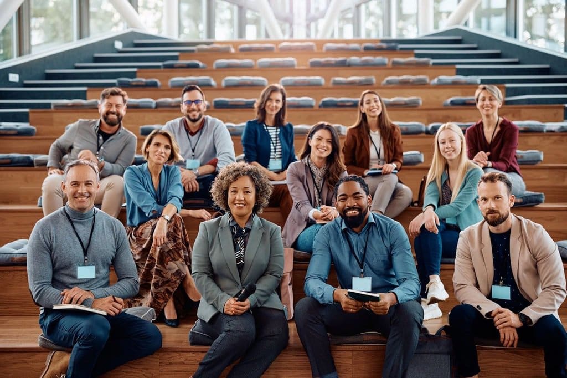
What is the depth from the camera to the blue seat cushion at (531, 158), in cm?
331.4
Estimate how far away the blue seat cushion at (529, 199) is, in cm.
290.8
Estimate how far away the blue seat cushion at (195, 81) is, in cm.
489.5
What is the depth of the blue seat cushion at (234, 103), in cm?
423.8
